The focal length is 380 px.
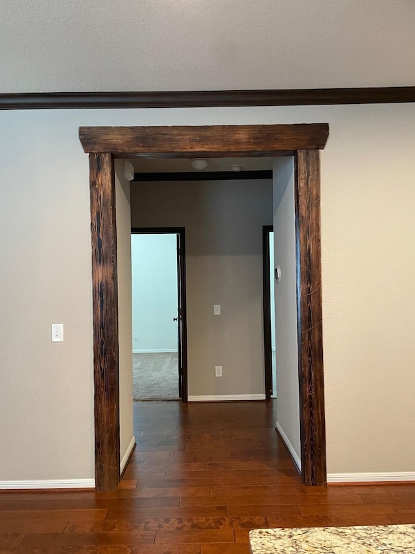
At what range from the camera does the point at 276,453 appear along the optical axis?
9.70 ft

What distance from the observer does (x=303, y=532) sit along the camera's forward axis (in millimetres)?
830

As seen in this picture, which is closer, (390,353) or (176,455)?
(390,353)

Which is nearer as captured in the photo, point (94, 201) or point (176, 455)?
point (94, 201)

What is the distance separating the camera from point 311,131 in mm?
2473

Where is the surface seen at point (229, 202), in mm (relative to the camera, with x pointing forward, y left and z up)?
(4395, -252, 864)

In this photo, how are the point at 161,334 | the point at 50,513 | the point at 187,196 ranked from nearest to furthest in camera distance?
the point at 50,513 → the point at 187,196 → the point at 161,334

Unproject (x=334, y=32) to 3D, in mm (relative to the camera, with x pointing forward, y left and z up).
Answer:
(1852, -622, 1194)

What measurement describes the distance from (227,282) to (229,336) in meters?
0.62

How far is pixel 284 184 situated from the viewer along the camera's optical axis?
293 cm

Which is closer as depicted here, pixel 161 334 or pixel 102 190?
pixel 102 190

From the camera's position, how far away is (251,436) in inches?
130

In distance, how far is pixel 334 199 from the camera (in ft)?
8.20

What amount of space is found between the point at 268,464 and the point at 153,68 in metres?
2.74

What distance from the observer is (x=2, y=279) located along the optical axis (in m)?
2.51

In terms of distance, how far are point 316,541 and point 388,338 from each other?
196 centimetres

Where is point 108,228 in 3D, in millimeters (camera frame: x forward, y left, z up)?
(2479, 646, 318)

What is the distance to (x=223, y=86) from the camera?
237 cm

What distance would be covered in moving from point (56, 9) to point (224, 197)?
2.87m

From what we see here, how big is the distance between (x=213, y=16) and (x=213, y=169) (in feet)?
8.09

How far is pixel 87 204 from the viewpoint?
8.20 ft

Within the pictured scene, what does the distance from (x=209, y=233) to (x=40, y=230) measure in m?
2.20

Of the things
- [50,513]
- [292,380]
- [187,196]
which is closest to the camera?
[50,513]
